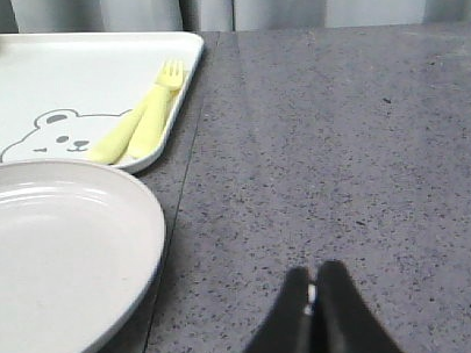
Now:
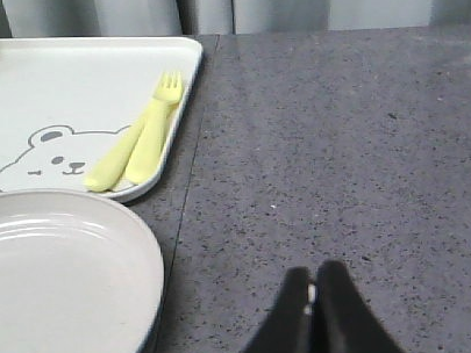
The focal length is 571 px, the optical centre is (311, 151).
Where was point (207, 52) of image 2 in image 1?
[208, 47]
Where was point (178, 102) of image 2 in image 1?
[179, 89]
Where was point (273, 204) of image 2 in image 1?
[272, 177]
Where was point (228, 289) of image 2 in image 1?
[227, 250]
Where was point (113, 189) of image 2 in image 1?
[116, 163]
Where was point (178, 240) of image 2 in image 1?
[179, 209]
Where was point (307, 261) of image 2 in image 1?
[303, 227]
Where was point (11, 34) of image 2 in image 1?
[17, 30]
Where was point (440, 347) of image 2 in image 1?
[431, 299]
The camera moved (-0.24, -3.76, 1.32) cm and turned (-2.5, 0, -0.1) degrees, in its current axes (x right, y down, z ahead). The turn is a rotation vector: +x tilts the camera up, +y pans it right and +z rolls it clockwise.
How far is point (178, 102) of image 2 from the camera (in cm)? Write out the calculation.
In image 1: (179, 89)
Lens distortion: small
Without the rotation = (179, 89) rotated by (2.5, 0, 0.1) degrees = (178, 63)
Disparity in y = 63 − 102 = -39 px
Pixels from centre = 63 − 151 = -88 px
Depth = (focal length × move down − pixels from centre × move ahead) / disparity = (571 × (-3.76) − (-88) × 1.32) / (-39) = (-2146.96 − (-116.16)) / (-39) = -2030.8 / (-39) = 52.1 cm
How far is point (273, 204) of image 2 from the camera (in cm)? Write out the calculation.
In image 1: (272, 177)
Lens distortion: small
Without the rotation = (272, 177) rotated by (2.5, 0, 0.1) degrees = (272, 152)
Disparity in y = 152 − 204 = -52 px
Pixels from centre = 152 − 151 = 1 px
Depth = (focal length × move down − pixels from centre × move ahead) / disparity = (571 × (-3.76) − 1 × 1.32) / (-52) = (-2146.96 − 1.32) / (-52) = -2148.28 / (-52) = 41.3 cm
